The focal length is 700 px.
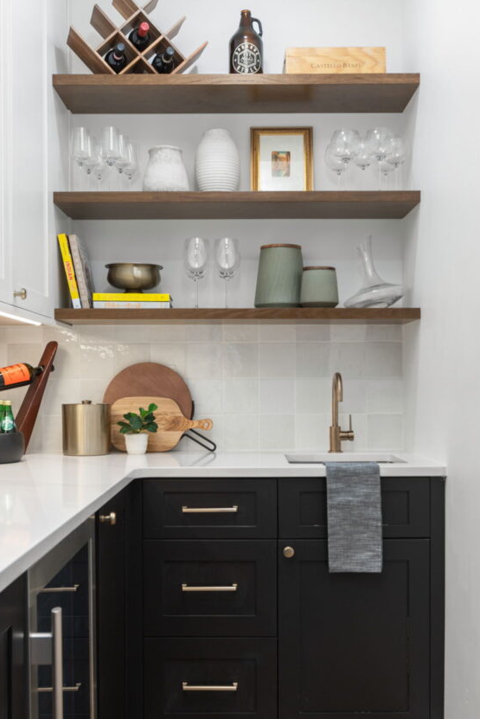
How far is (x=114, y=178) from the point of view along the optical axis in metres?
2.70

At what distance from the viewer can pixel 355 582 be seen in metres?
2.11

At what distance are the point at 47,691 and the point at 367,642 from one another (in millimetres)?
1271

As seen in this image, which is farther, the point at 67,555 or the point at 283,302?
the point at 283,302

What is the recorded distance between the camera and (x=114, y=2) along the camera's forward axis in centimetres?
263

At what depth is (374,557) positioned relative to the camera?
2.08 m

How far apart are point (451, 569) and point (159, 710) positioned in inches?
38.6

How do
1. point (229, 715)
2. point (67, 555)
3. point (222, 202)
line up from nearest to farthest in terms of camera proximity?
point (67, 555)
point (229, 715)
point (222, 202)

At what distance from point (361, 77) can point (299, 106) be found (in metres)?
0.29

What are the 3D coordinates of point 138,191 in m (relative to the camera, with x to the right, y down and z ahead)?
(-0.36, -0.60, 2.53)

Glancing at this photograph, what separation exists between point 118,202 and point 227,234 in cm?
48

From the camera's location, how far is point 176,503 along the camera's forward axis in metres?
2.13

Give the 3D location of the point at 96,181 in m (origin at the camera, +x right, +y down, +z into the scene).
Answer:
(-0.55, -0.68, 2.71)

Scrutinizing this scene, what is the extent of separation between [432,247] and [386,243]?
481 mm

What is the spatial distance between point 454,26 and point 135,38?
3.77 feet

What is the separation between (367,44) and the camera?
2777 mm

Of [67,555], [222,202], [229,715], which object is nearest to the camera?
[67,555]

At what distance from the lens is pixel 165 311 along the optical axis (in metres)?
2.45

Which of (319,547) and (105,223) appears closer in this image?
(319,547)

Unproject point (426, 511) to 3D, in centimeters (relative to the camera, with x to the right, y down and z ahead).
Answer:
(58, 47, 212)

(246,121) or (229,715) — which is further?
(246,121)

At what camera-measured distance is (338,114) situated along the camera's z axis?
9.11ft

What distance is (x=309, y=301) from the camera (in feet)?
8.37
